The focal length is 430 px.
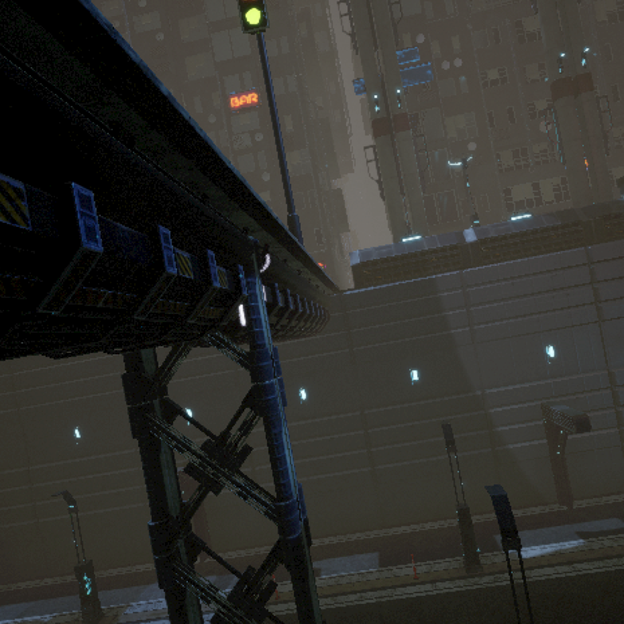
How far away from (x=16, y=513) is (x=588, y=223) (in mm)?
32899

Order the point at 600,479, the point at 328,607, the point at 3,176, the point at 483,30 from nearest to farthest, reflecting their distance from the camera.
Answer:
the point at 3,176 < the point at 328,607 < the point at 600,479 < the point at 483,30

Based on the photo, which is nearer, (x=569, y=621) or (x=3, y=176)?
(x=3, y=176)

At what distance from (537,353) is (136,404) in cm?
1830

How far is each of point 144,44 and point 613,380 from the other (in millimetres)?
38732

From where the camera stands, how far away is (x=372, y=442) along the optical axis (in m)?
20.8

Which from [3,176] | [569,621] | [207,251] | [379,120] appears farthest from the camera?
[379,120]

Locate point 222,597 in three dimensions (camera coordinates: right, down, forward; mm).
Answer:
(-1776, 5770, 8495)

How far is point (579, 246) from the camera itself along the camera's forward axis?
20118 millimetres

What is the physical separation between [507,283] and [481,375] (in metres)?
4.62

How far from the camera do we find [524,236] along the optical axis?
20729mm

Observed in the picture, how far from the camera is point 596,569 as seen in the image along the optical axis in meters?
13.9

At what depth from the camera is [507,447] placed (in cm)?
1975

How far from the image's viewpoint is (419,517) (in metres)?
20.4

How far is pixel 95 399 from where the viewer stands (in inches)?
913

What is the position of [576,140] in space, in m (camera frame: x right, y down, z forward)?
(15.30, -9.84, 24.11)

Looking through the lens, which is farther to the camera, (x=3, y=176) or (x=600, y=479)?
(x=600, y=479)

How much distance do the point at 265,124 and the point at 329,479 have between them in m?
25.5

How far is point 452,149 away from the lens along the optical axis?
3196 centimetres

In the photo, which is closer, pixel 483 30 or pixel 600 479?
pixel 600 479

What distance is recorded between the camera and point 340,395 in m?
21.4

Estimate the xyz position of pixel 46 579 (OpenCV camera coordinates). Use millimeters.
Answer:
(-13885, 14154, 23127)

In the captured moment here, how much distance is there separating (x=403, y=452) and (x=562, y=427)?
7303mm
